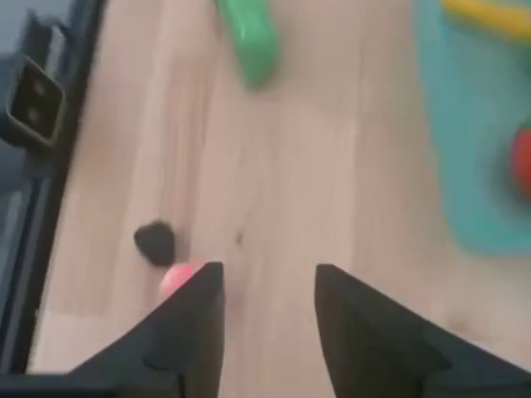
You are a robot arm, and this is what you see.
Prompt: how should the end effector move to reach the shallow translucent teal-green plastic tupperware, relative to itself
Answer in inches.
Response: 5.3 right / 1.4 up / 6.5 forward

